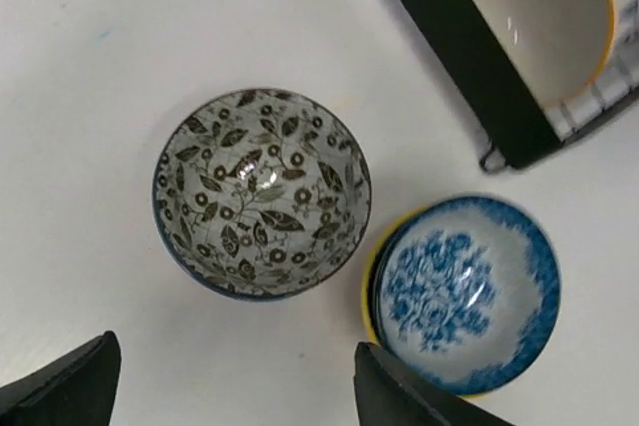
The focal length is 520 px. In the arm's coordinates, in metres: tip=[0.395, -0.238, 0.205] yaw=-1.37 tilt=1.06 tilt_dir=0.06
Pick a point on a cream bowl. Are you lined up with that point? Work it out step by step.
Cream bowl: at (537, 29)
Going straight down, the gripper lands at: (178, 365)
Offset right in the picture ≈ 0.231 m
Offset up in the picture ≈ 0.231 m
Picture right, in the arm's axes = (cos(yaw), sin(yaw)) = (cos(-1.37), sin(-1.37)) = (0.199, -0.980)
Picture up, in the arm's axes = (-sin(yaw), cos(yaw)) = (0.980, 0.199)
Move = offset right × picture right + offset up × picture up = 0.231 × (0.199, -0.980) + 0.231 × (0.980, 0.199) = (0.272, -0.180) m
Goal = tip + move = (0.395, -0.238) + (0.272, -0.180) = (0.667, -0.418) m
Length of the move = √(0.272² + (-0.180)²) = 0.326 m
Lined up (within 0.02 m)? 0.326 ≥ 0.02, so no
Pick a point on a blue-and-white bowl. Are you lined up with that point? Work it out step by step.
Blue-and-white bowl: at (468, 292)
Going straight down, the gripper lands at: (178, 365)
Offset right in the picture ≈ 0.190 m
Offset up in the picture ≈ 0.051 m
Picture right, in the arm's axes = (cos(yaw), sin(yaw)) = (cos(-1.37), sin(-1.37)) = (0.199, -0.980)
Picture up, in the arm's axes = (-sin(yaw), cos(yaw)) = (0.980, 0.199)
Move = offset right × picture right + offset up × picture up = 0.190 × (0.199, -0.980) + 0.051 × (0.980, 0.199) = (0.088, -0.176) m
Goal = tip + move = (0.395, -0.238) + (0.088, -0.176) = (0.483, -0.414) m
Length of the move = √(0.088² + (-0.176)²) = 0.197 m
Lined up (within 0.02 m)? 0.197 ≥ 0.02, so no
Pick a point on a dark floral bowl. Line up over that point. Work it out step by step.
Dark floral bowl: at (261, 194)
Going straight down, the gripper lands at: (178, 365)
Offset right in the picture ≈ 0.045 m
Offset up in the picture ≈ 0.107 m
Picture right, in the arm's axes = (cos(yaw), sin(yaw)) = (cos(-1.37), sin(-1.37)) = (0.199, -0.980)
Picture up, in the arm's axes = (-sin(yaw), cos(yaw)) = (0.980, 0.199)
Move = offset right × picture right + offset up × picture up = 0.045 × (0.199, -0.980) + 0.107 × (0.980, 0.199) = (0.114, -0.023) m
Goal = tip + move = (0.395, -0.238) + (0.114, -0.023) = (0.509, -0.261) m
Length of the move = √(0.114² + (-0.023)²) = 0.116 m
Lined up before moving (within 0.02 m)? 0.116 ≥ 0.02, so no
